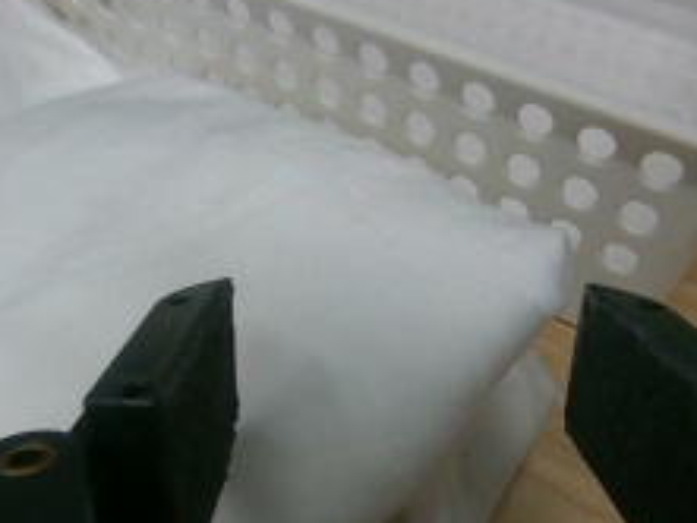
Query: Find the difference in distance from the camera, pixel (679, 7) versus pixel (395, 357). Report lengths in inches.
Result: 8.5 inches
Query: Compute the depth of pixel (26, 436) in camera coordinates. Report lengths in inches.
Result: 2.7 inches
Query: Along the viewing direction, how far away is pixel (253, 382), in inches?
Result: 4.0 inches
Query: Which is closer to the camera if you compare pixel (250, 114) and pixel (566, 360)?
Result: pixel (250, 114)
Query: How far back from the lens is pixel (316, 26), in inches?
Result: 7.0 inches
